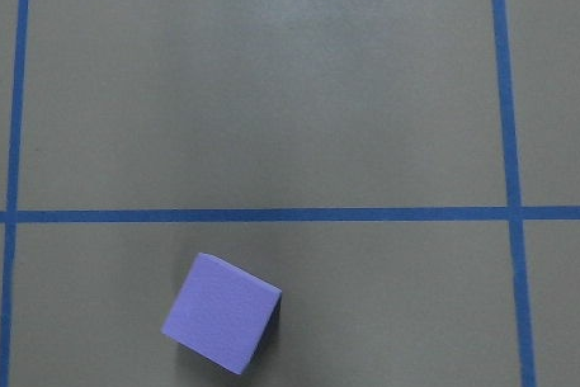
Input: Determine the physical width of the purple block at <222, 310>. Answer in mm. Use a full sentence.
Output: Edge to edge, the purple block at <222, 310> spans 63 millimeters.
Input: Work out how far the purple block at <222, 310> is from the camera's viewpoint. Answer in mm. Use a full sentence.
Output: Looking through the camera, the purple block at <222, 310> is about 401 millimeters away.
